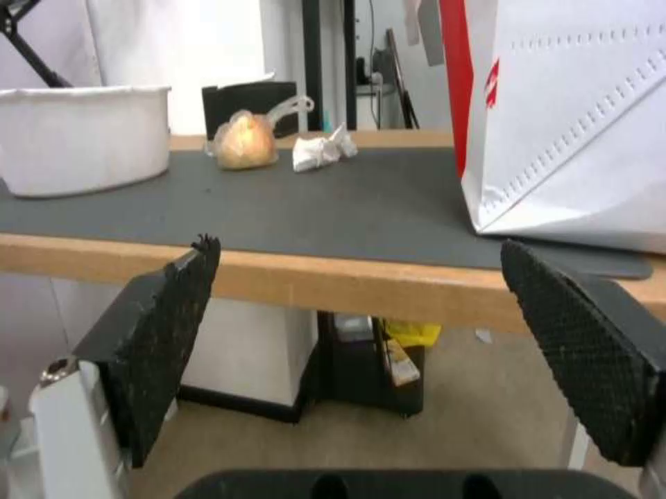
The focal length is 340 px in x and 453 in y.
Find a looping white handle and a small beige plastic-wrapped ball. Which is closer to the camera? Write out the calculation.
Looping white handle: at (285, 106), depth ≈ 53.7 cm
Small beige plastic-wrapped ball: at (243, 141), depth ≈ 47.7 cm
Comparison: 47.7 < 53.7
Closer to the camera: small beige plastic-wrapped ball
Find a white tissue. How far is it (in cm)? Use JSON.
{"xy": [313, 153], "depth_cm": 46.6}
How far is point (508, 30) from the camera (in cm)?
21.7
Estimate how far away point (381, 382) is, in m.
1.25
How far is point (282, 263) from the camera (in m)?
0.24
